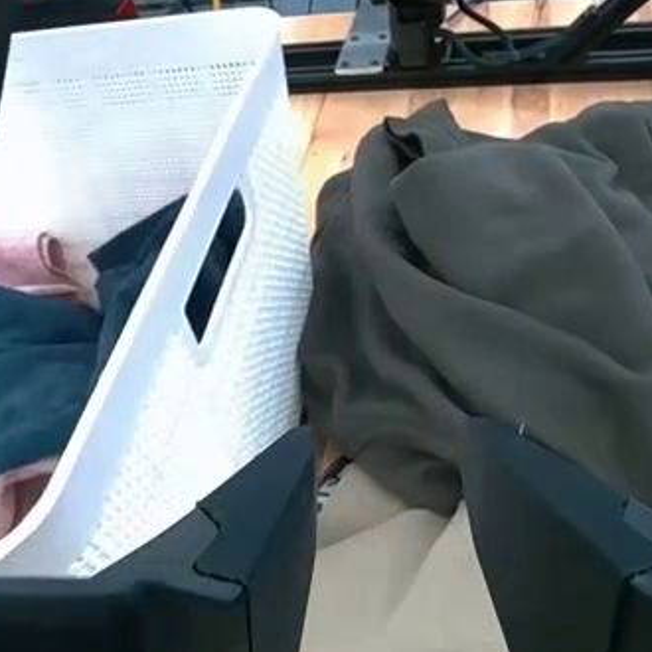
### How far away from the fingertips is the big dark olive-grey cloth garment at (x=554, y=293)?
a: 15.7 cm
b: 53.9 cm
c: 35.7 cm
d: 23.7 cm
d

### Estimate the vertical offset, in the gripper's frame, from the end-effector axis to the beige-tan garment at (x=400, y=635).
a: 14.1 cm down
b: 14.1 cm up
a

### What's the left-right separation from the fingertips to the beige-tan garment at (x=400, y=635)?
1.8 cm right.

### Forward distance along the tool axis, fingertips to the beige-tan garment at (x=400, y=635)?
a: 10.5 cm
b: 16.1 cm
a

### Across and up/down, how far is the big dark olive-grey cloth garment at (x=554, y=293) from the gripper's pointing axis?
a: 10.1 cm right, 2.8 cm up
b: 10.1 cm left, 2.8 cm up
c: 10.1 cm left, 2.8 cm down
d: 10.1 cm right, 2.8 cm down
d

